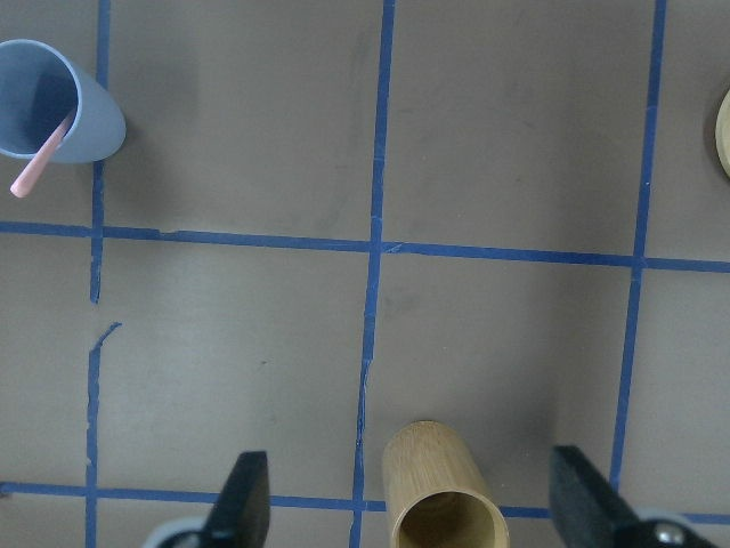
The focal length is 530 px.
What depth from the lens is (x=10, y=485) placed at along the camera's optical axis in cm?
48.3

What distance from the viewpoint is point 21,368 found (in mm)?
474

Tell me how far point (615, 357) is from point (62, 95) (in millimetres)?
525

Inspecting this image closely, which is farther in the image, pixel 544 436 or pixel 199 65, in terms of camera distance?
pixel 544 436

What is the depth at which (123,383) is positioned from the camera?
47.6cm

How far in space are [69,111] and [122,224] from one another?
102 millimetres

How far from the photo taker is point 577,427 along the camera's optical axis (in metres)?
0.486

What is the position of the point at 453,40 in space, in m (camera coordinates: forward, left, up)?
(0.455, -0.074, 0.200)

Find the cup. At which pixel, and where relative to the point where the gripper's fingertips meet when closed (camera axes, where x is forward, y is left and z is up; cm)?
(57, 103), offset (27.2, 26.5, 19.7)

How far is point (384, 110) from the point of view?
45.9cm

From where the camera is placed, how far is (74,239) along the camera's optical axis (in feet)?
1.526

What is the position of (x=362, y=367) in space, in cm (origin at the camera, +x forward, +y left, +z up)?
(47.8, 0.5, -8.4)

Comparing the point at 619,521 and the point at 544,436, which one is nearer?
the point at 619,521

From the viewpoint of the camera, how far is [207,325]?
473 mm

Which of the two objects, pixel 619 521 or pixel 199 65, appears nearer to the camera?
pixel 619 521

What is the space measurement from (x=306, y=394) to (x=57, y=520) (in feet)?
0.850

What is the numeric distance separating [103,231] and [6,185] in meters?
0.093

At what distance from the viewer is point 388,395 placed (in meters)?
0.481
